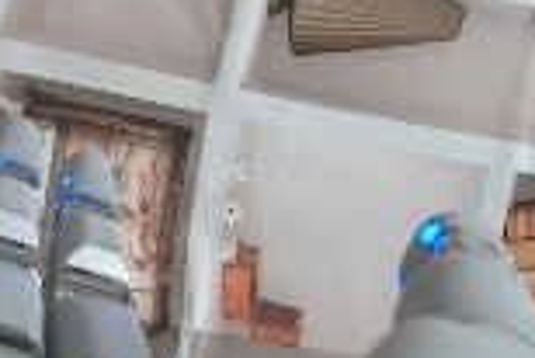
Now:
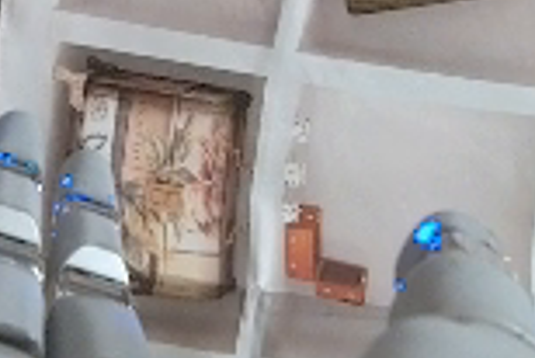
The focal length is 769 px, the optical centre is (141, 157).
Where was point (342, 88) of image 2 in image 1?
[282, 128]
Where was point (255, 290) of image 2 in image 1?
[189, 329]
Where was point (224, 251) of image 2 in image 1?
[158, 289]
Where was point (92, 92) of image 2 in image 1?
[29, 121]
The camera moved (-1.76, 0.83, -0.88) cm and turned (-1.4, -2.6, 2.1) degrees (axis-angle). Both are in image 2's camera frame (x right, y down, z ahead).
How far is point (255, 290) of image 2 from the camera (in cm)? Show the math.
In image 1: (189, 329)
Lens distortion: small, but non-square pixels can throw off triangulation
Depth ≈ 50.6 cm
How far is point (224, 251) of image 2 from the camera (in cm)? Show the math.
In image 1: (158, 289)
Lens distortion: small, but non-square pixels can throw off triangulation
Depth ≈ 50.7 cm
